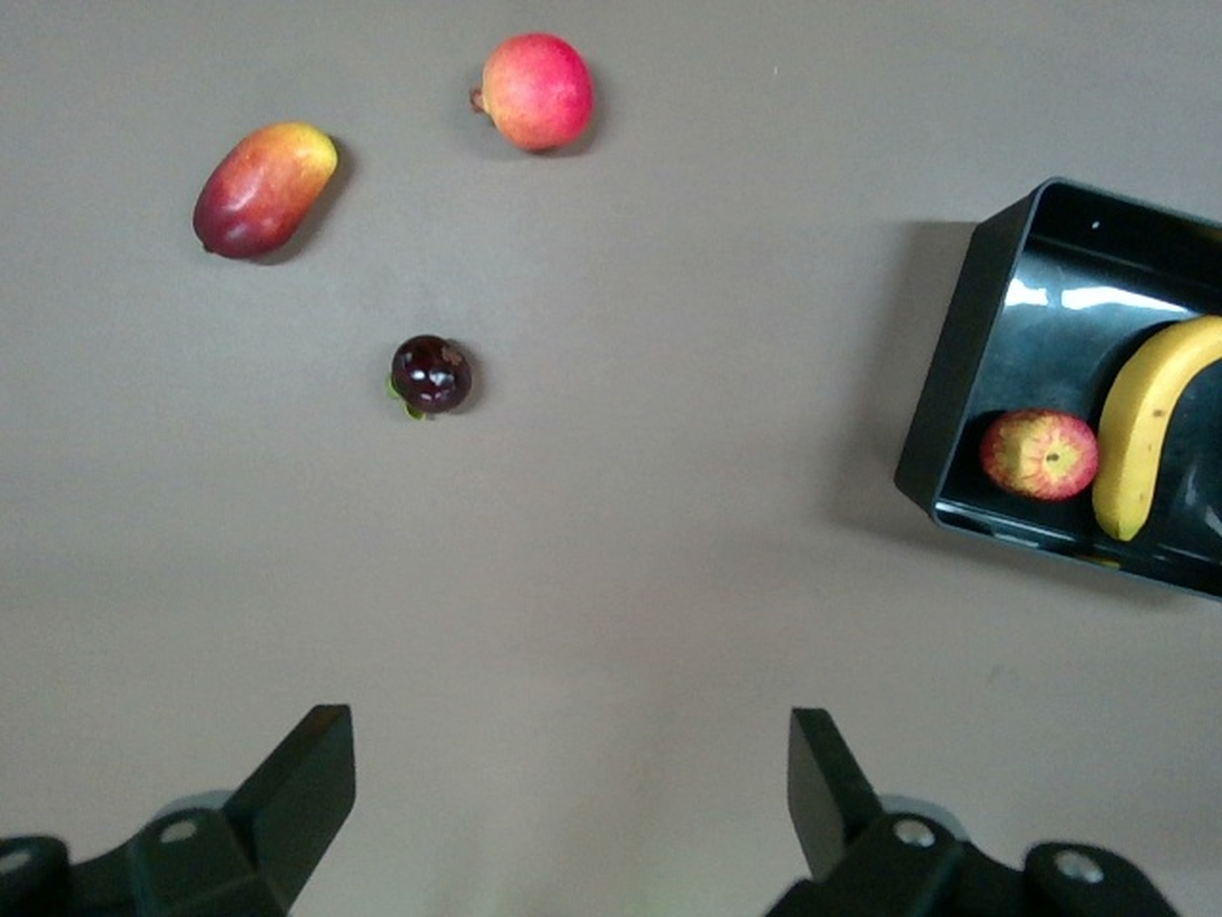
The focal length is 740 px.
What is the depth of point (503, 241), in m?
0.58
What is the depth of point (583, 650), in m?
0.64
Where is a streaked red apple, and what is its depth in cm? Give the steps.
Position in the image: (1037, 449)
Edge pixels: (1038, 409), (1038, 499)
Size in the image = 499 - 409 = 90 px
True size ≈ 6.7 cm
Depth = focal length · true size / size in the image = 740 · 6.7 / 90 = 55.1 cm
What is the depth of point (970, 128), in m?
0.57
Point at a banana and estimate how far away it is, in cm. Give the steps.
Position in the image: (1148, 386)
Edge pixels: (1098, 520), (1189, 320)
Size in the image = √((1189 - 1098)² + (520 - 320)²) = 220 px
True size ≈ 16.6 cm
Depth = focal length · true size / size in the image = 740 · 16.6 / 220 = 55.8 cm
